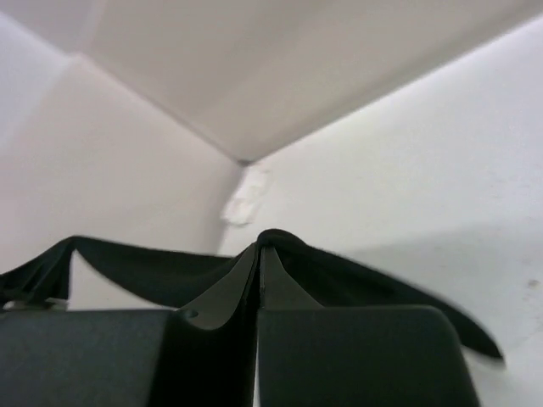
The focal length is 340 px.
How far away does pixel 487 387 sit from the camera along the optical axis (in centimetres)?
34.0

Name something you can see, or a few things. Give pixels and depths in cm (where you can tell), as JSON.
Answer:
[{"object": "black cloth", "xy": [153, 267]}, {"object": "white cloth", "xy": [246, 199], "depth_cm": 91.3}]

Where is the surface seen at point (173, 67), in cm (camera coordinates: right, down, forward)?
(-23.7, -33.1, 79.0)

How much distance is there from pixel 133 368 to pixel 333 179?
2.217 ft

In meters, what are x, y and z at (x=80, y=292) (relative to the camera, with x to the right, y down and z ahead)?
(-0.442, 0.196, 0.758)

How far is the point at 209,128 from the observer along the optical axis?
974 mm

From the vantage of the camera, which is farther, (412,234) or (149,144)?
(149,144)

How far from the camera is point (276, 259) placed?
0.400 feet

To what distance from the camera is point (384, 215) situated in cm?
54.5

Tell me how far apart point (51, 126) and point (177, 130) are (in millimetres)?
337

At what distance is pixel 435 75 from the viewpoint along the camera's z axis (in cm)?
60.3

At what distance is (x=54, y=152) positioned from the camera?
783 mm

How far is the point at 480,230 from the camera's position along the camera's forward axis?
41.8 centimetres

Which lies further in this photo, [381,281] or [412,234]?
[412,234]

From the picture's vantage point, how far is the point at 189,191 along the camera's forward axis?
1009 mm

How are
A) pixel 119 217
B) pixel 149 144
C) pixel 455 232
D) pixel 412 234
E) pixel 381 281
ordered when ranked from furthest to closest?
pixel 149 144 → pixel 119 217 → pixel 412 234 → pixel 455 232 → pixel 381 281

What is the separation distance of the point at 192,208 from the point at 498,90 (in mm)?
792

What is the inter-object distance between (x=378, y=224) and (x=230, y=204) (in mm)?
506
